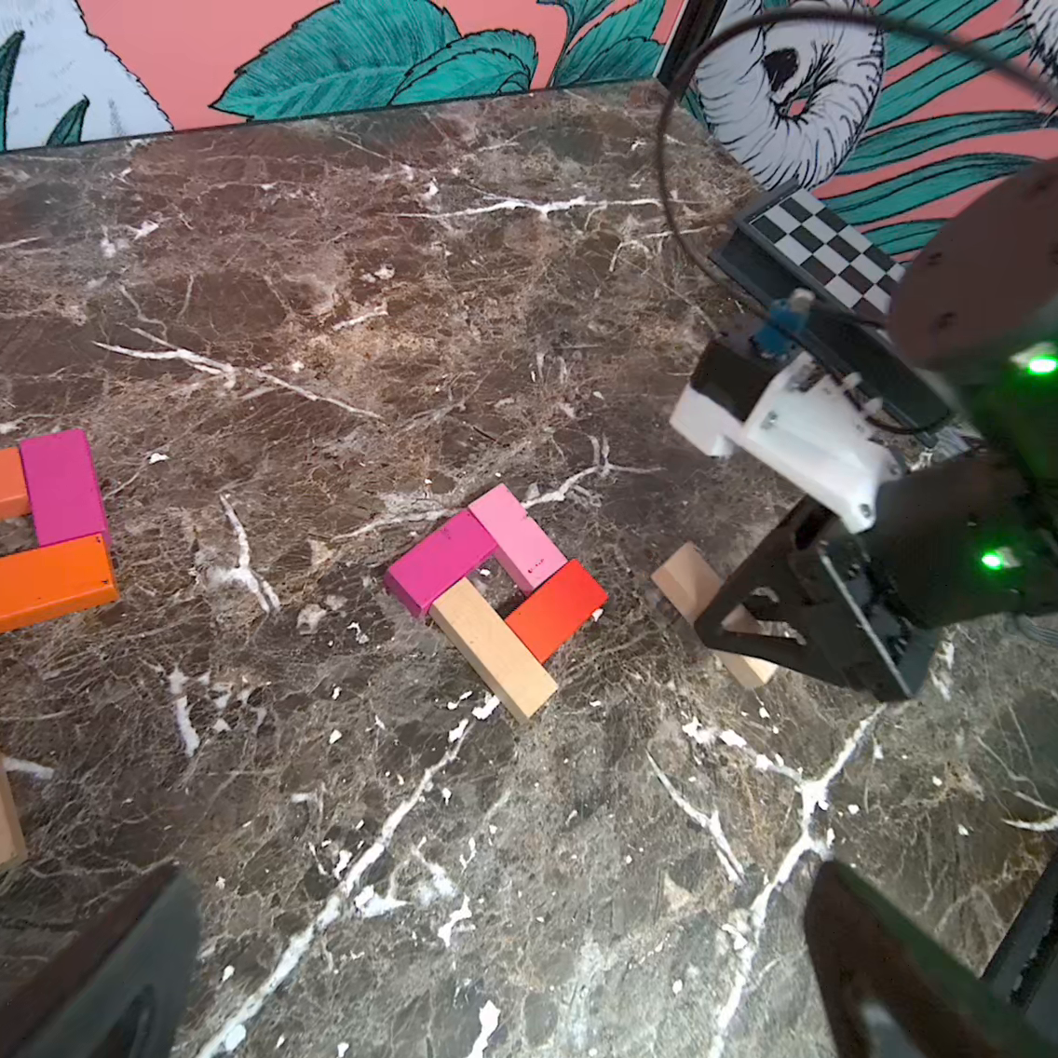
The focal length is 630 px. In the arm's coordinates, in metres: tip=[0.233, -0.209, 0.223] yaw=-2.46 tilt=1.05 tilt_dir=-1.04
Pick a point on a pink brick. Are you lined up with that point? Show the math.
Pink brick: pixel (525, 552)
Going straight down, the gripper lands at: (370, 940)
Gap right in the image ≈ 0.069 m
Gap up in the image ≈ 0.180 m
Image right, in the arm's axes = (cos(yaw), sin(yaw)) = (cos(-2.46), sin(-2.46)) = (-0.777, -0.630)
Image up, in the arm's axes = (-sin(yaw), cos(yaw)) = (0.630, -0.777)
Move = gap right × image right + gap up × image up = 0.069 × (-0.777, -0.630) + 0.180 × (0.630, -0.777) = (0.060, -0.183) m
New position = tip + move = (0.233, -0.209) + (0.060, -0.183) = (0.293, -0.392) m
Length of the move = √(0.060² + (-0.183)²) = 0.193 m
Lined up (within 0.02 m)? 0.193 ≥ 0.02, so no
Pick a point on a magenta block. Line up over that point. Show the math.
Magenta block: pixel (54, 455)
Going straight down, the gripper lands at: (370, 940)
Gap right in the image ≈ -0.180 m
Gap up in the image ≈ 0.196 m
Image right, in the arm's axes = (cos(yaw), sin(yaw)) = (cos(-2.46), sin(-2.46)) = (-0.777, -0.630)
Image up, in the arm's axes = (-sin(yaw), cos(yaw)) = (0.630, -0.777)
Move = gap right × image right + gap up × image up = -0.180 × (-0.777, -0.630) + 0.196 × (0.630, -0.777) = (0.263, -0.039) m
New position = tip + move = (0.233, -0.209) + (0.263, -0.039) = (0.496, -0.248) m
Length of the move = √(0.263² + (-0.039)²) = 0.266 m
Lined up before the move (within 0.02 m)? 0.266 ≥ 0.02, so no
